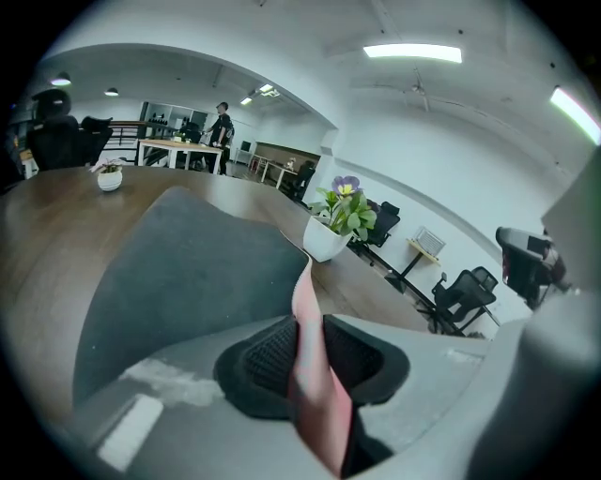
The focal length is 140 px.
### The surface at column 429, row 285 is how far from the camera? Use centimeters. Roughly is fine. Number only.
186

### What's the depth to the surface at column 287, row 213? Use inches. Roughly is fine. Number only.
17

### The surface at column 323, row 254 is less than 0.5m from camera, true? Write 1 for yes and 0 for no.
1

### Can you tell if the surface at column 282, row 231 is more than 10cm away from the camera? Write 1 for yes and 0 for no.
1

